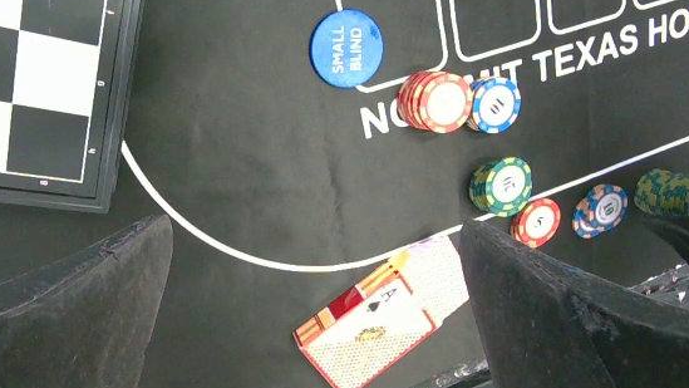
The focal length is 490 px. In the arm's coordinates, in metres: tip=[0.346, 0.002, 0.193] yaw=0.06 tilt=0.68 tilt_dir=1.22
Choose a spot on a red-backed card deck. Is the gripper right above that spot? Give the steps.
Red-backed card deck: at (382, 317)
Going straight down, the gripper lands at: (232, 130)
Offset right in the image ~ 0.101 m
Offset up in the image ~ -0.140 m
Image right, in the arm's axes = (cos(yaw), sin(yaw)) = (cos(0.06), sin(0.06)) = (0.998, 0.060)
Image up, in the arm's axes = (-sin(yaw), cos(yaw)) = (-0.060, 0.998)
Move = offset right * image right + offset up * image up = 0.101 * (0.998, 0.060) + (-0.140) * (-0.060, 0.998) = (0.109, -0.134) m
Goal = tip + move = (0.346, 0.002) + (0.109, -0.134) = (0.455, -0.132) m
Distance to move = sqrt(0.109**2 + (-0.134)**2) = 0.173 m
Lined up (within 0.02 m)? 0.173 >= 0.02, so no
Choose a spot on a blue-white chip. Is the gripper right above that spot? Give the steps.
Blue-white chip: at (348, 39)
Going straight down, the gripper lands at: (232, 130)
Offset right in the image ~ 0.075 m
Offset up in the image ~ 0.057 m
Image right, in the arm's axes = (cos(yaw), sin(yaw)) = (cos(0.06), sin(0.06)) = (0.998, 0.060)
Image up, in the arm's axes = (-sin(yaw), cos(yaw)) = (-0.060, 0.998)
Move = offset right * image right + offset up * image up = 0.075 * (0.998, 0.060) + 0.057 * (-0.060, 0.998) = (0.071, 0.061) m
Goal = tip + move = (0.346, 0.002) + (0.071, 0.061) = (0.417, 0.063) m
Distance to move = sqrt(0.071**2 + 0.061**2) = 0.094 m
Lined up (within 0.02 m)? 0.094 >= 0.02, so no
